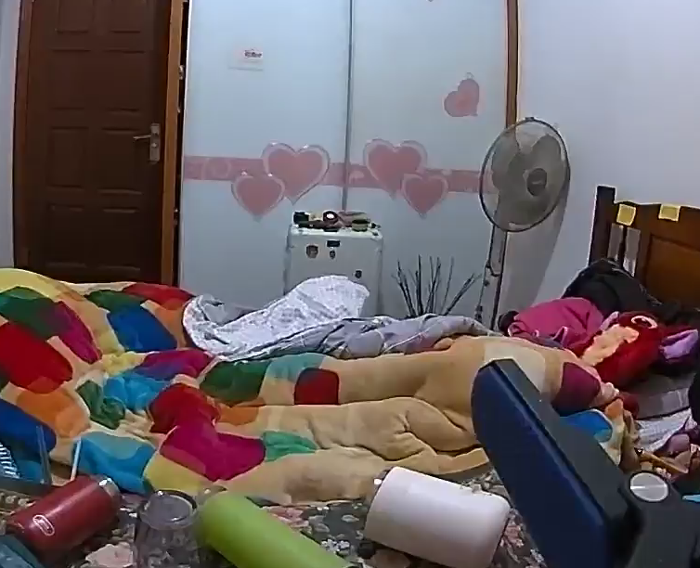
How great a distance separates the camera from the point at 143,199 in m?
2.878

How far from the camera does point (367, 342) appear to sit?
1.146m

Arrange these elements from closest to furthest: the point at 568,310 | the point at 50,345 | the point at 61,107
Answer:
the point at 50,345, the point at 568,310, the point at 61,107

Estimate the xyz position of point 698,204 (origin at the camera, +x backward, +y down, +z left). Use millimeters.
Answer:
(-1468, -187, -1058)

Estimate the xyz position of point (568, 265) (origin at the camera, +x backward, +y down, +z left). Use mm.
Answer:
(-2211, -49, -896)

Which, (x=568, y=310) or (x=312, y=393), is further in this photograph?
(x=568, y=310)

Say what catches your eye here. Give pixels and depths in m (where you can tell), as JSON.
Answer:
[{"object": "red bottle", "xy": [62, 520], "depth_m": 0.475}, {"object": "white cup", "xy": [438, 520], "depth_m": 0.527}, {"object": "colourful patchwork quilt", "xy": [197, 385]}, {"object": "clear glass", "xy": [166, 538]}, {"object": "green bottle", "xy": [278, 552], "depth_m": 0.483}]

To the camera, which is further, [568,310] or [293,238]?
[293,238]

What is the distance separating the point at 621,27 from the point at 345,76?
1.206 meters

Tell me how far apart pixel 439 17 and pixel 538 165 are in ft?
2.872

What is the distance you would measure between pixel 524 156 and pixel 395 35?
2.717ft

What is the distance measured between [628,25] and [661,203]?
624 millimetres

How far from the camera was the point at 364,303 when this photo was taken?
150.2 cm

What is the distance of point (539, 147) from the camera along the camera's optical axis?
2.071 m

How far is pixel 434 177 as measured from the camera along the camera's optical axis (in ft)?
8.422

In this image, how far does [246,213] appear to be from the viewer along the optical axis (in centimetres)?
243.5

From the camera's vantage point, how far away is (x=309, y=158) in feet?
7.988

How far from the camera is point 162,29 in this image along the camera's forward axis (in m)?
2.667
